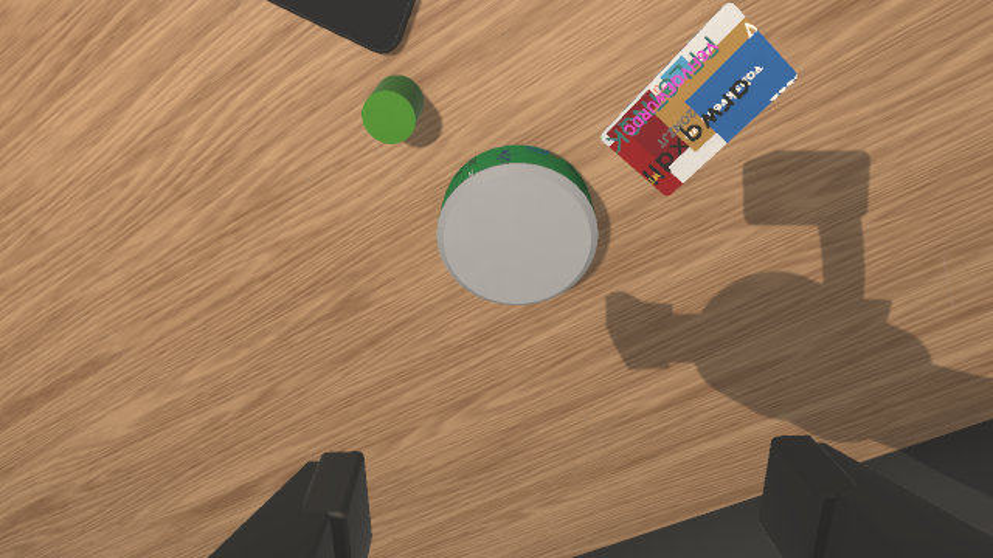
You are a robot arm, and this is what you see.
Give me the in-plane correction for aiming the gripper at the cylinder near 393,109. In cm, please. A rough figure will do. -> 5 centimetres left; 6 centimetres up
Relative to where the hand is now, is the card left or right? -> Right
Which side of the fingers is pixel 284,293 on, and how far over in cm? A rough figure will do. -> 14 centimetres left
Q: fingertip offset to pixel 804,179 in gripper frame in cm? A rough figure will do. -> 16 centimetres right; 2 centimetres up; 22 centimetres forward
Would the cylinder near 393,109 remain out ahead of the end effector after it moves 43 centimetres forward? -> Nope
